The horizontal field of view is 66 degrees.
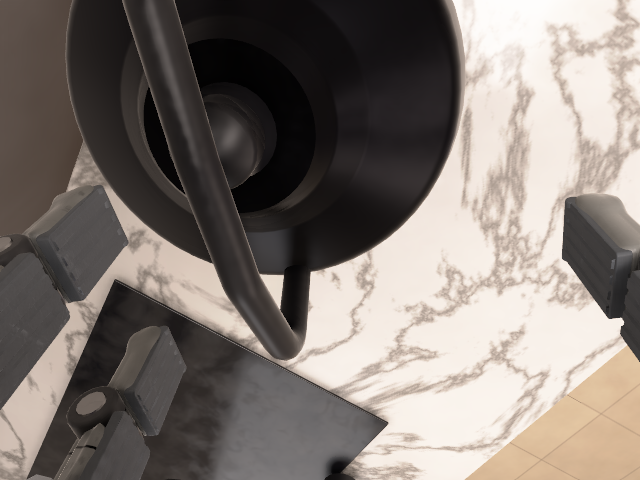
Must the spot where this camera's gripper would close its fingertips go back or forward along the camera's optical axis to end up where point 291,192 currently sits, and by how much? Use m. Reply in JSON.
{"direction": "forward", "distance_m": 0.070}

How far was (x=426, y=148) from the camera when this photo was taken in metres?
0.25

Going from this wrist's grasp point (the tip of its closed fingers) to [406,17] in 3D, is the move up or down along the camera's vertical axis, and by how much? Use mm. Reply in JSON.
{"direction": "up", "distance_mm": 104}

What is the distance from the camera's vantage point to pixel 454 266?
549mm

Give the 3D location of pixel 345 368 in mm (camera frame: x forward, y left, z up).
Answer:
(635, -33, -164)

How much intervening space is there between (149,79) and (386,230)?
154mm

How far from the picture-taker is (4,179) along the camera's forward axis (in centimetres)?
111.3

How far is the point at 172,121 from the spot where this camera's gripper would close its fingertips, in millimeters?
74

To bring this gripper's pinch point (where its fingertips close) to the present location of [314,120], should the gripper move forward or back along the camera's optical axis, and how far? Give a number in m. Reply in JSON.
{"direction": "forward", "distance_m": 0.054}

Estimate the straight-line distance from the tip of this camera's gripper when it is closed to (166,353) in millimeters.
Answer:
69

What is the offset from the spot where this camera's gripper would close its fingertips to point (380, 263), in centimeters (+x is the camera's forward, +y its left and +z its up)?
(40.5, -6.0, -2.1)

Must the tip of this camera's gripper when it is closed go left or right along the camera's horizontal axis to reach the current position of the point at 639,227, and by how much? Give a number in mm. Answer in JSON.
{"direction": "right", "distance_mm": 70}

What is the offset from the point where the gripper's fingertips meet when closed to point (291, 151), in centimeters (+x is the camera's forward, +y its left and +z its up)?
(6.1, 2.0, 4.4)

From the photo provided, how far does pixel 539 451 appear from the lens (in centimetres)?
189.4

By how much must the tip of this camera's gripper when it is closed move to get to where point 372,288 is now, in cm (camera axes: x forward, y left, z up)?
(42.1, -5.3, -5.1)

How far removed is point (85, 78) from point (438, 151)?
18.2cm

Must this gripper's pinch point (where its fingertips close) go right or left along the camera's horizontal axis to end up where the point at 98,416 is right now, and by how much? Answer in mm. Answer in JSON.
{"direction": "left", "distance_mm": 69}

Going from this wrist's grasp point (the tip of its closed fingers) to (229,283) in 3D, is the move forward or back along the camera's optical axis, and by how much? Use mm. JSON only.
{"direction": "forward", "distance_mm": 44}

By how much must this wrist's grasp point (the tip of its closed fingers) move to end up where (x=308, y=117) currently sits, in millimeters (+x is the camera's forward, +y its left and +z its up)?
(54, 12, 57)

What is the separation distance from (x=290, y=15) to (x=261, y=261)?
136 mm
